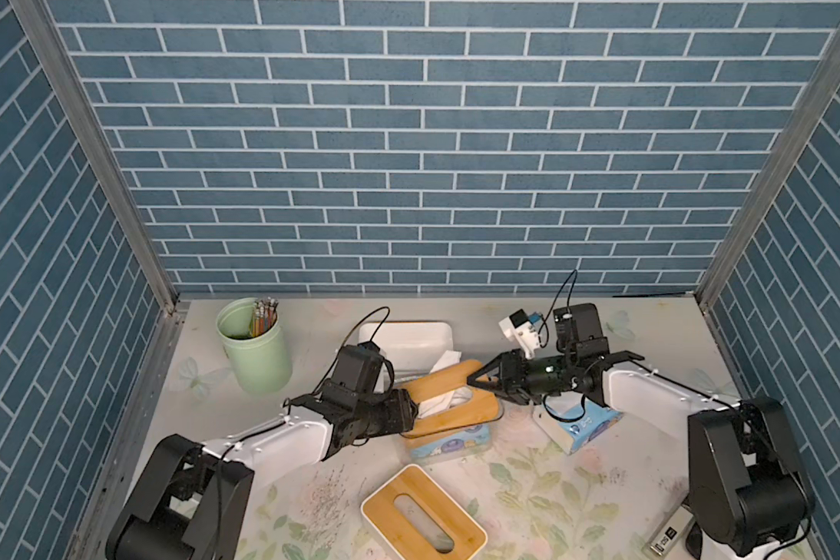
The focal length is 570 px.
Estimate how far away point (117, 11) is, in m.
0.829
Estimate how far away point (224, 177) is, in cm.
104.2
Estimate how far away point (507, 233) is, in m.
1.142
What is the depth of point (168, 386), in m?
1.083
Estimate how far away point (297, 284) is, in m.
1.250
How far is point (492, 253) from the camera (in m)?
1.178
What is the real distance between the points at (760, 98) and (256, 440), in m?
0.960
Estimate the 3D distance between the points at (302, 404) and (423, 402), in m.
0.291
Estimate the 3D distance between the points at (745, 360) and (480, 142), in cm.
69.4
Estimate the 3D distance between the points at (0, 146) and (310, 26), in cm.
46.3
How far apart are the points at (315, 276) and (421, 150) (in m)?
0.388
